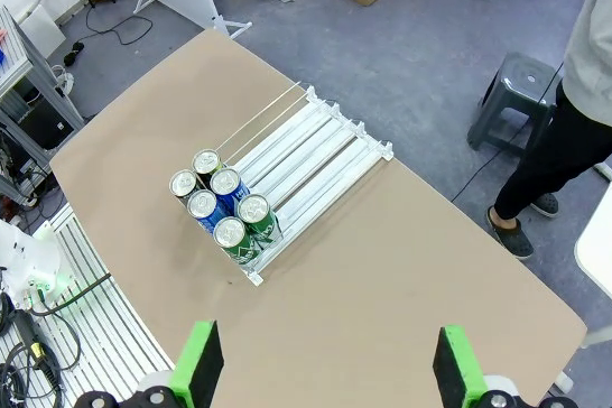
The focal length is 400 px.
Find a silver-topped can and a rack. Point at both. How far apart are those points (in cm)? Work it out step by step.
Silver-topped can: pixel (233, 238), depth ≈ 62.4 cm
Rack: pixel (313, 159), depth ≈ 82.0 cm
Offset across the image ≈ 19.5 cm
Depth offset = 82.0 − 62.4 = 19.6 cm
Total distance = √(offset across the image² + depth offset²) = √(19.5² + 19.6²) = 27.6 cm
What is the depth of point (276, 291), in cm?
73.0
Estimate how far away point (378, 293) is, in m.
0.710
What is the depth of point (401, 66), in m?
2.019
